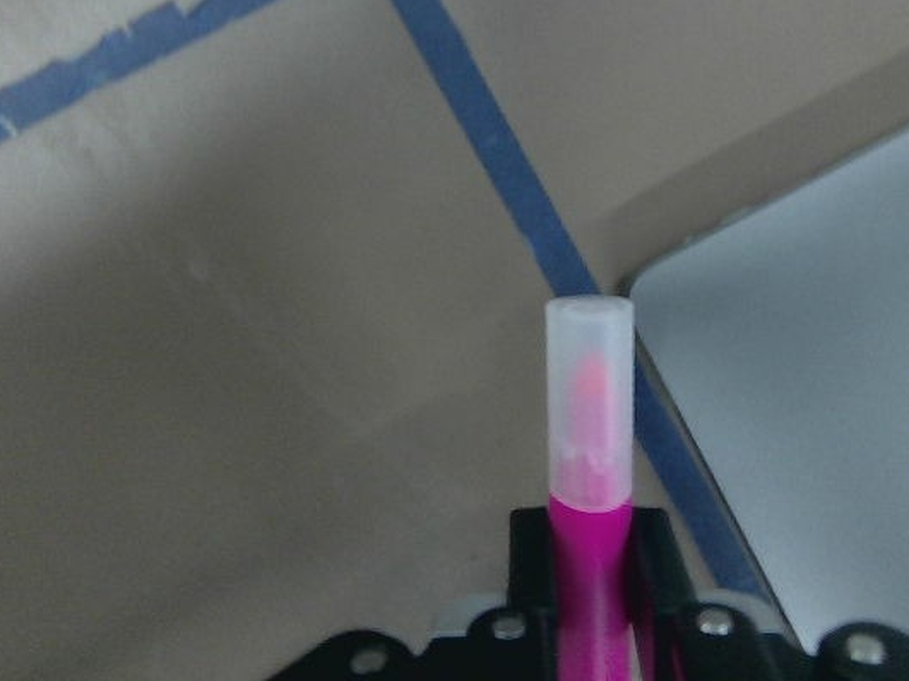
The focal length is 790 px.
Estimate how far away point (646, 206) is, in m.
0.195
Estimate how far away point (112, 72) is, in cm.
17.9
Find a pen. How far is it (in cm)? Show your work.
Position in the image: (588, 329)
Endpoints: (550, 488), (630, 488)
Apparent size = 630 − 550 = 80 px
Actual size ≈ 1.5 cm
Distance = focal length × actual size ÷ apparent size = 790 × 1.5 ÷ 80 = 14.8 cm
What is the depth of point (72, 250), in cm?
18.3
